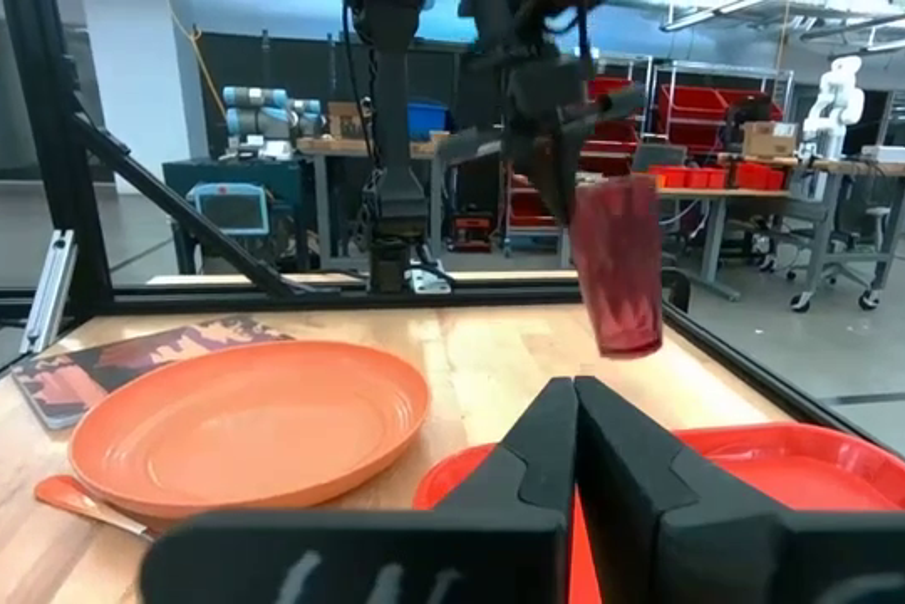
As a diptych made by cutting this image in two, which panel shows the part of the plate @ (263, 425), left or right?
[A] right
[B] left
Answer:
[B]
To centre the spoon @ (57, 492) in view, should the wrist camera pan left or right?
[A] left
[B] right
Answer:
[A]
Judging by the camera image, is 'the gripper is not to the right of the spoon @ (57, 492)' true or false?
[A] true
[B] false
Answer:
[B]
